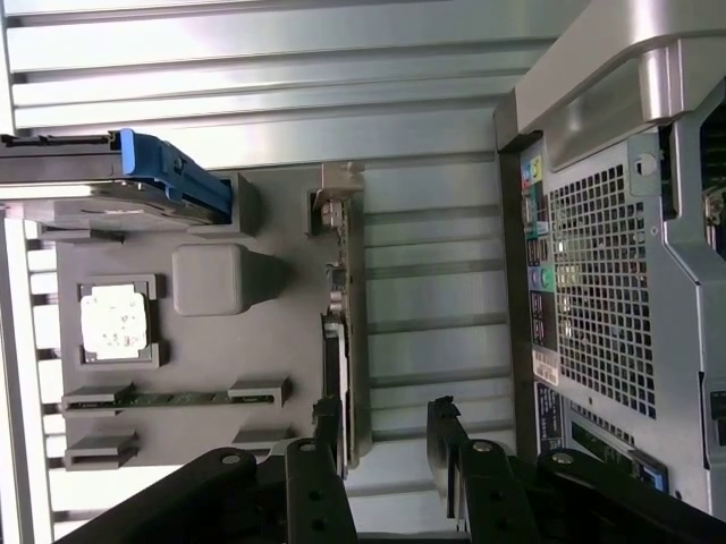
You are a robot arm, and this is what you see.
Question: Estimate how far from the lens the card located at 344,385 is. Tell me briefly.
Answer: 24.4 centimetres, roughly.

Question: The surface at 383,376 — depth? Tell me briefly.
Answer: Approximately 32.7 centimetres.

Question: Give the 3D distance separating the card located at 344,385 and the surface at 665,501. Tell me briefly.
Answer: Estimated: 17.5 centimetres.

